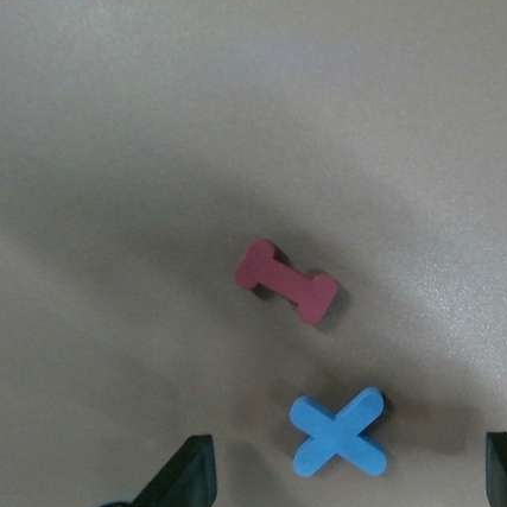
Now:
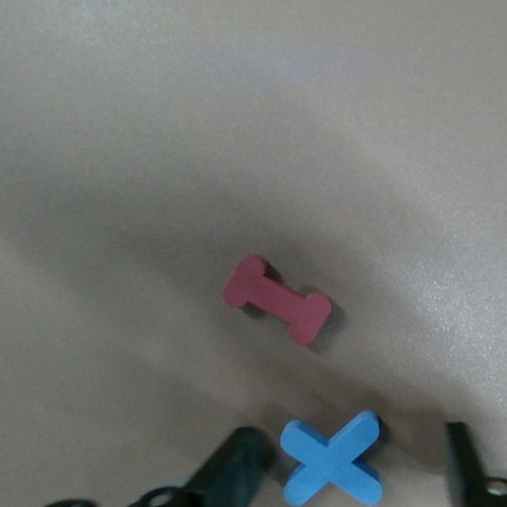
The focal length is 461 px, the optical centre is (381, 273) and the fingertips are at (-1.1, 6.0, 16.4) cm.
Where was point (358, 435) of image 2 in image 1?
[363, 410]
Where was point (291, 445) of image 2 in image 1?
[300, 420]
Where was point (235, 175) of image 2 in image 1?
[245, 162]
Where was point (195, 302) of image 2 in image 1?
[205, 285]
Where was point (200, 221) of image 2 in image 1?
[211, 208]
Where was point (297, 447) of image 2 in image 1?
[306, 421]
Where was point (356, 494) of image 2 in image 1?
[362, 465]
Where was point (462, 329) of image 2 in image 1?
[461, 309]
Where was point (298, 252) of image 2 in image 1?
[305, 237]
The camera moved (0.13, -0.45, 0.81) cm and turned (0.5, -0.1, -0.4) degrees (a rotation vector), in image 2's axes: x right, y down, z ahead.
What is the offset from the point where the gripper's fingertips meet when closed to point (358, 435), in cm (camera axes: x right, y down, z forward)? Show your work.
Same point in image 1: (363, 410)
Lens distortion: small
Without the rotation = (363, 410) rotated by (-0.5, 0.1, 0.4) degrees = (363, 414)
Shift in y = 414 - 435 = -21 px
Pixels from centre = 414 - 273 = 141 px
Depth = (focal length × move down - pixels from centre × move ahead) / shift = (461 × (-0.45) - 141 × 0.81) / (-21) = (-207.45 - 114.21) / (-21) = -321.66 / (-21) = 15.3 cm
Right of the camera = (x - centre x) × depth / focal length = (358 - 381) × 15.3 / 461 = -0.8 cm
Down from the camera = (y - centre y) × depth / focal length = (435 - 273) × 15.3 / 461 = 5.4 cm
Offset = (right, down, depth) - fingertips = (-0.8, 5.4, 15.3) - (-1.1, 6.0, 16.4) = (0.3, -0.6, -1.1) cm
Is that point where the fingertips would close? yes
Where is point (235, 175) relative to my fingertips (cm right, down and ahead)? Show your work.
Same point in image 1: (245, 162)
Lens distortion: small
Without the rotation = (245, 162) rotated by (-0.5, 0.1, 0.4) degrees = (247, 165)
Shift in x = 247 - 235 = 12 px
Pixels from centre = 247 - 381 = -134 px
Depth = (focal length × move right - pixels from centre × move ahead) / shift = (461 × 0.13 - (-134) × 0.81) / 12 = (59.93 - (-108.54)) / 12 = 168.47 / 12 = 14.0 cm
Right of the camera = (x - centre x) × depth / focal length = (235 - 381) × 14.0 / 461 = -4.4 cm
Down from the camera = (y - centre y) × depth / focal length = (175 - 273) × 14.0 / 461 = -3.0 cm
Offset = (right, down, depth) - fingertips = (-4.4, -3.0, 14.0) - (-1.1, 6.0, 16.4) = (-3.3, -9.0, -2.4) cm
Is that point where the fingertips would close? no
